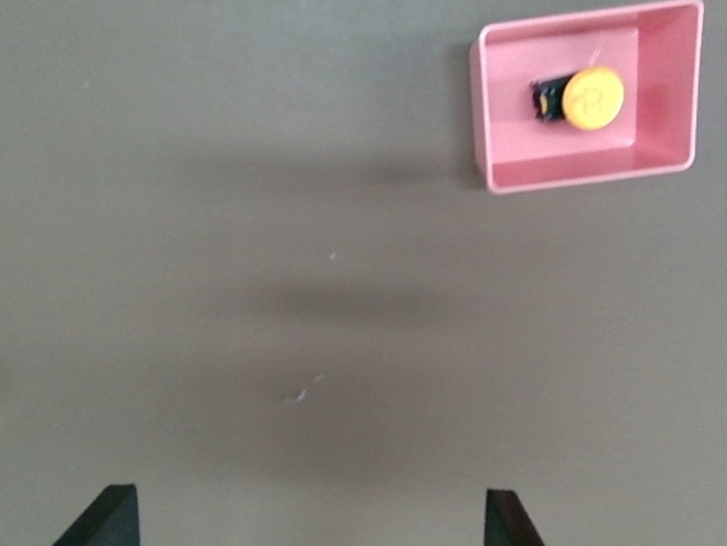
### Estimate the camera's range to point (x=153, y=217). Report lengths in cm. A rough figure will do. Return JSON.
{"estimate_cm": 48}

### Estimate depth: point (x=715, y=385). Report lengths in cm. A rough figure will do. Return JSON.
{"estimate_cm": 55}

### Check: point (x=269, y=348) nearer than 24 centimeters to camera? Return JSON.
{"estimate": false}

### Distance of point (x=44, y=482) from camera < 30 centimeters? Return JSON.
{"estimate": false}

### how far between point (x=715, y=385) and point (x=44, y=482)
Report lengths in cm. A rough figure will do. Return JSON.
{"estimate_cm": 64}

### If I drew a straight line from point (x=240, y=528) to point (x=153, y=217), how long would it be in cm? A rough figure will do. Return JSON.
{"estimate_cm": 32}

